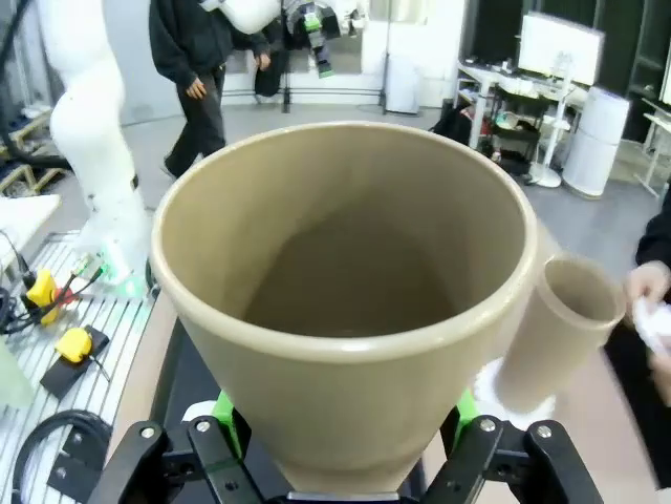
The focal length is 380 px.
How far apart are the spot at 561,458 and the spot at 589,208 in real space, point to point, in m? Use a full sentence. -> The segment joining the spot at 561,458 and the spot at 589,208 has a length of 2.97 metres.
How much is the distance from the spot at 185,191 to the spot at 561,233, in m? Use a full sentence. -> From the spot at 185,191 to the spot at 561,233 it is 2.49 metres.
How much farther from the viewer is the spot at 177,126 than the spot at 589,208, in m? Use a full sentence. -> Taking the spot at 589,208 as the reference, the spot at 177,126 is farther away by 0.96 metres.
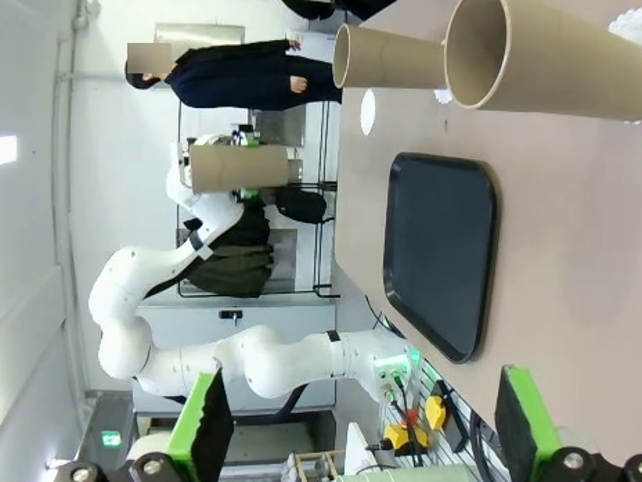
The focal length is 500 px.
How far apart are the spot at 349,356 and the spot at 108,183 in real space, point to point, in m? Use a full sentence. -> The segment joining the spot at 349,356 and the spot at 108,183 has a length of 3.73 metres.
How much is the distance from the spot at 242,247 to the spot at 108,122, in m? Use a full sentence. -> From the spot at 242,247 to the spot at 108,122 it is 1.64 metres.
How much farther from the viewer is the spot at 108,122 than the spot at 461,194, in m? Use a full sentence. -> Taking the spot at 461,194 as the reference, the spot at 108,122 is farther away by 3.42 metres.
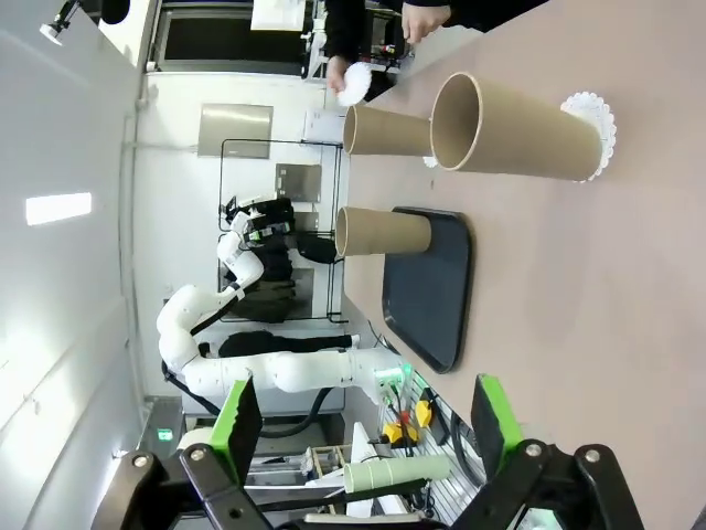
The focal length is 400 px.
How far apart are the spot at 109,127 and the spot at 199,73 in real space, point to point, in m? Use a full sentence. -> The segment joining the spot at 109,127 and the spot at 199,73 has a length of 1.21 metres.
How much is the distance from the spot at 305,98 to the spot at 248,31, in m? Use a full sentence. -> From the spot at 305,98 to the spot at 248,31 it is 1.05 metres.
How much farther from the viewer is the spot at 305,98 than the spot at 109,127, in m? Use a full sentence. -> Taking the spot at 109,127 as the reference, the spot at 305,98 is farther away by 1.00 metres.
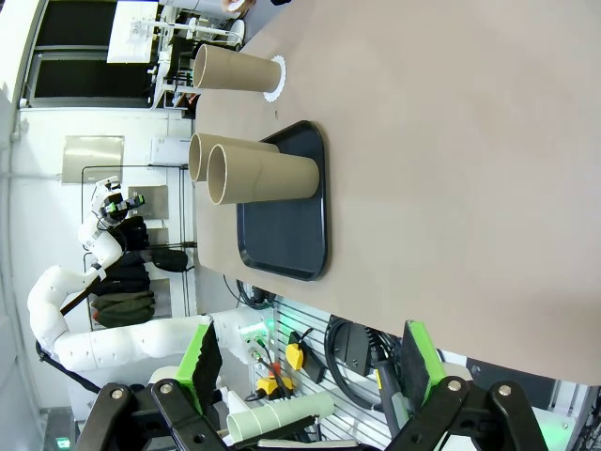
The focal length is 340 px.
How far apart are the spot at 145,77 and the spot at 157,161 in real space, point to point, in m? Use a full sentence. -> The segment joining the spot at 145,77 and the spot at 157,161 has a length of 1.19 metres.
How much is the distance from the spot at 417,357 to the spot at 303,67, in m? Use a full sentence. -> From the spot at 417,357 to the spot at 303,67 it is 0.56 metres.
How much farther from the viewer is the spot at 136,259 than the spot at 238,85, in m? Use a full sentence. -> Taking the spot at 238,85 as the reference, the spot at 136,259 is farther away by 3.12 metres.
